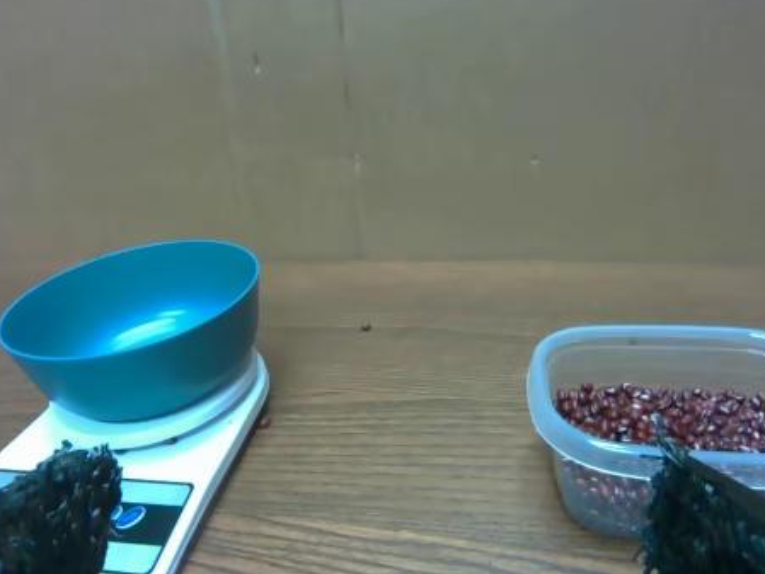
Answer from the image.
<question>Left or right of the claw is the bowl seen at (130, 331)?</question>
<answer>left</answer>
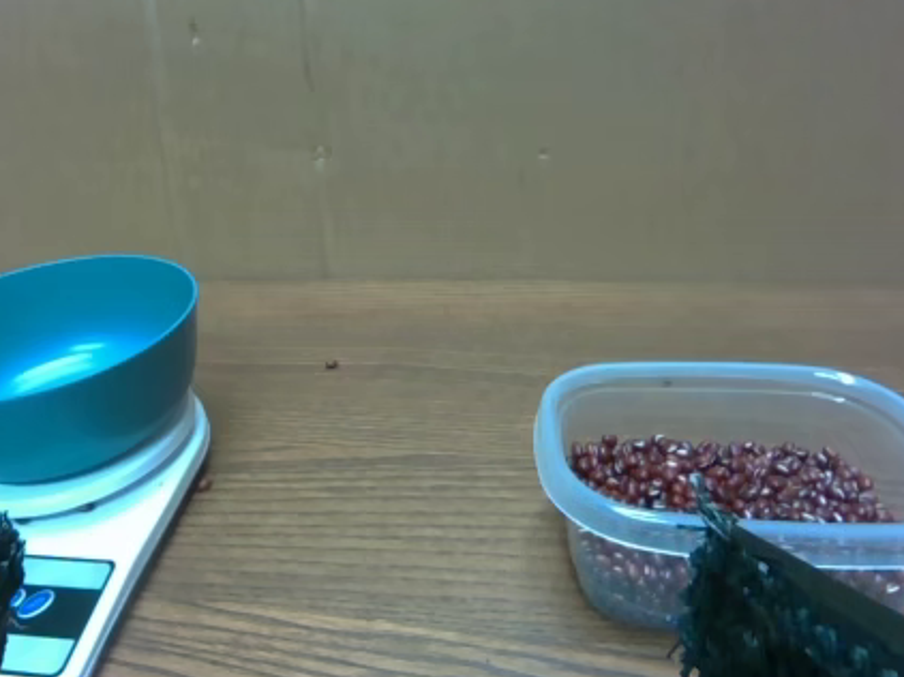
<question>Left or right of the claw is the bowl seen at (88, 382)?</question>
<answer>left</answer>
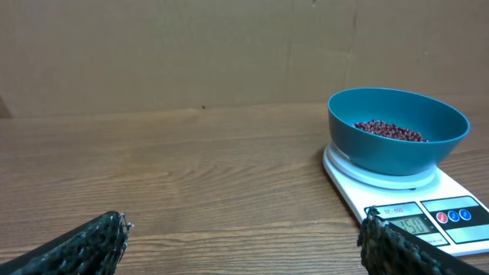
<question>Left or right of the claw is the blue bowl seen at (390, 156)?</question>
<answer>right</answer>
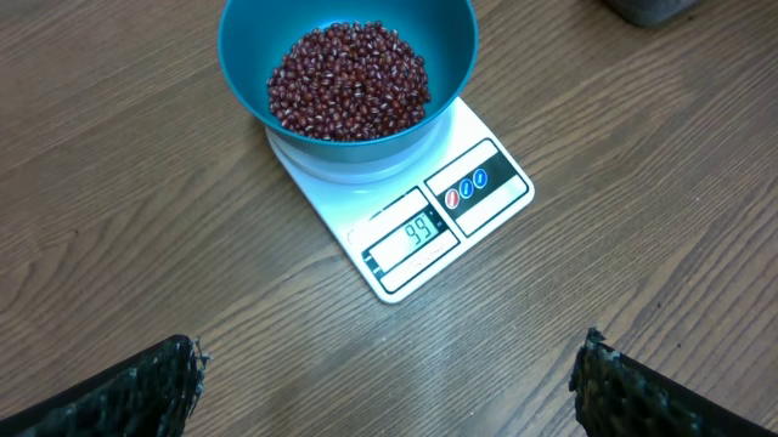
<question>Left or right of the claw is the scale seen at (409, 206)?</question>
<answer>right</answer>
